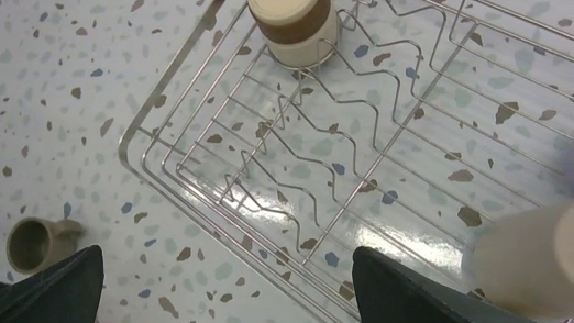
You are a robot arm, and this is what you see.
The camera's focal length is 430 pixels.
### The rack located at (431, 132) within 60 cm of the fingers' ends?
yes

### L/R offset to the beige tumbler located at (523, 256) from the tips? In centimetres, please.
right: 18.6 cm

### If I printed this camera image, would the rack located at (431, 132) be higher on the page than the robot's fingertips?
yes

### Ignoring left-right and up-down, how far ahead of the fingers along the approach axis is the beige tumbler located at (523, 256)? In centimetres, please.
6.6 cm

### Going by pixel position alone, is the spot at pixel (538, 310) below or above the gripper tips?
below

